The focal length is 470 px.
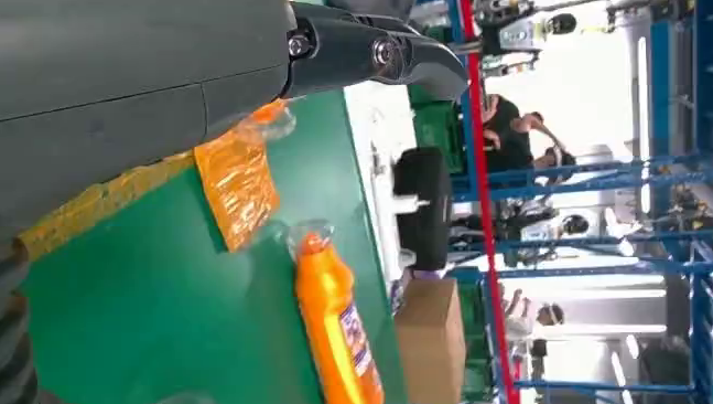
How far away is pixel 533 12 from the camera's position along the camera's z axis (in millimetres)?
3766

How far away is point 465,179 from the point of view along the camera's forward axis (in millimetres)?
2847

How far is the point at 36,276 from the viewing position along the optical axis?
0.986 ft

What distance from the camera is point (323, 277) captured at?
59.8cm

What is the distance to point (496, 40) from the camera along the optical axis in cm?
387.3
